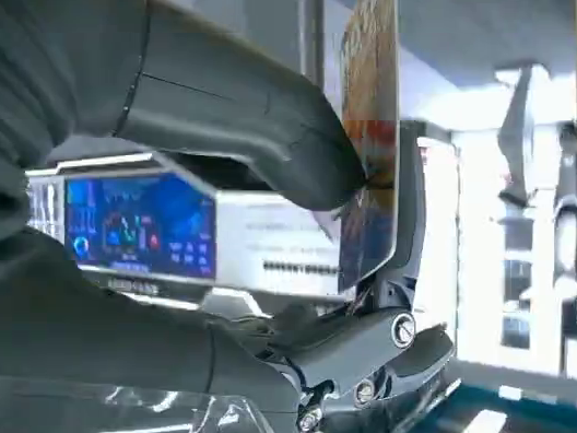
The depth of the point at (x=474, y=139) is 5.09m.
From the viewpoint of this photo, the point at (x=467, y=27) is 2.53m away.
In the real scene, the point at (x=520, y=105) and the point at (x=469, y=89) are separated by 0.67m, point to point.
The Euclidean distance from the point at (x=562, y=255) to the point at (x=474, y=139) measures 3.85m.
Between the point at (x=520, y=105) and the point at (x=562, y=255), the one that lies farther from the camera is the point at (x=520, y=105).
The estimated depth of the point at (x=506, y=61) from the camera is 3.00m.
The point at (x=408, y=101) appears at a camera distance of 4.14m.
